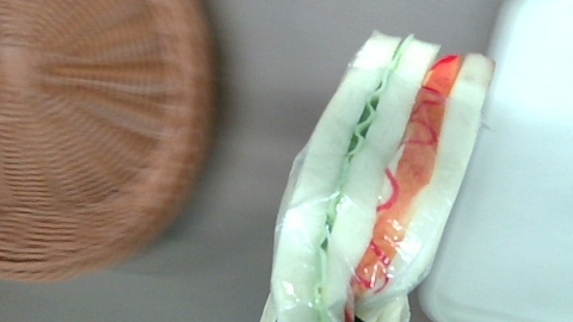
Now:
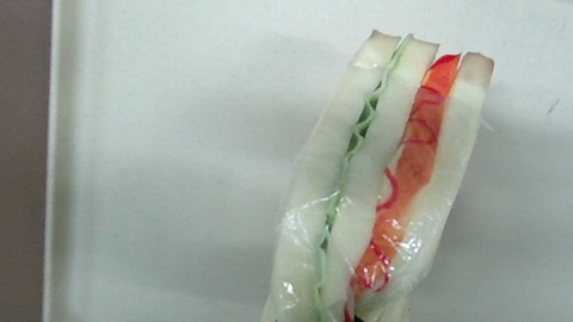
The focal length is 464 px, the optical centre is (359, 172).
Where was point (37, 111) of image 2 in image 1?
hidden
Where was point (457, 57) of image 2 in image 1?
moved
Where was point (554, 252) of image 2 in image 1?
out of view
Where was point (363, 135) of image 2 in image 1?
moved
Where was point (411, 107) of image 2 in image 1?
moved
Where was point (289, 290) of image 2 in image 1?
moved
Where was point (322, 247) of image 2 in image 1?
moved
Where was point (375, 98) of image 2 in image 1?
moved
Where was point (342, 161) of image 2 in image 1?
moved
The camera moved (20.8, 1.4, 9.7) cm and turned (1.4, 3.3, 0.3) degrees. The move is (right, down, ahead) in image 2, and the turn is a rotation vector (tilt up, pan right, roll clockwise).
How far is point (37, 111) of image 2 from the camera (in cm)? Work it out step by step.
Same point in image 1: hidden, so can't triangulate
Estimated depth ≈ 23.9 cm
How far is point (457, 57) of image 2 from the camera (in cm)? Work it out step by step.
Same point in image 1: it moved, so can't triangulate
Estimated depth ≈ 14.8 cm
